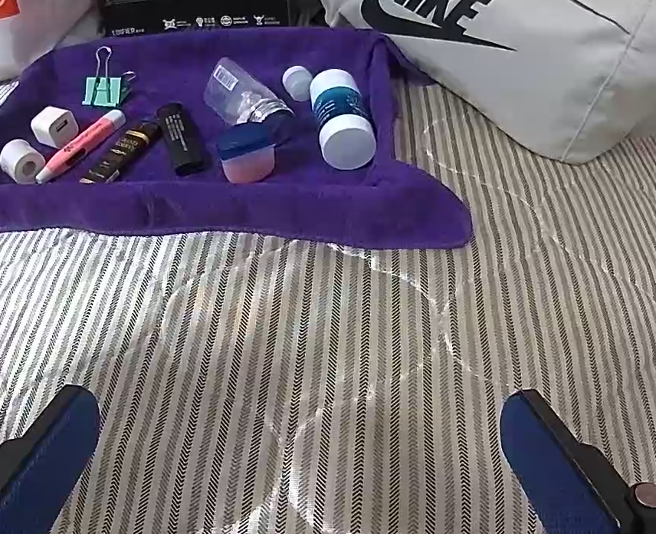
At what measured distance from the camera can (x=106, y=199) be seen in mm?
253

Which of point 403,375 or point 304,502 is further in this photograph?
point 403,375

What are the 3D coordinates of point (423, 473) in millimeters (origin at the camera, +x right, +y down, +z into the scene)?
(44, 92, 194)

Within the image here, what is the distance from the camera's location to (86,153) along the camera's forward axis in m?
0.321

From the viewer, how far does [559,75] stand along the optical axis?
26.5 centimetres

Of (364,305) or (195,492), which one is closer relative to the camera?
(195,492)

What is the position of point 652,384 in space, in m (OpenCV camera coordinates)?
(0.183, 0.067, 0.214)

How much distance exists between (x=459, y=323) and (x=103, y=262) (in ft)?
0.692

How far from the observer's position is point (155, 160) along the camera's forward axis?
1.031ft

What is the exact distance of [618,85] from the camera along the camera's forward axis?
0.247m

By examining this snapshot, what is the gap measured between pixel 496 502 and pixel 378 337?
0.335 feet

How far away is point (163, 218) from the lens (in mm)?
265

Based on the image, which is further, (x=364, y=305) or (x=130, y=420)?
(x=364, y=305)

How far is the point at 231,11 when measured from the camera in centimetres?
41.7

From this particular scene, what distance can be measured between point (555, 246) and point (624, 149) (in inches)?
6.04

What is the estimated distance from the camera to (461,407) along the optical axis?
0.213m

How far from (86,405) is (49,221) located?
0.737 ft

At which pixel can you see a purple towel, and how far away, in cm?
(168,209), 25.9 cm
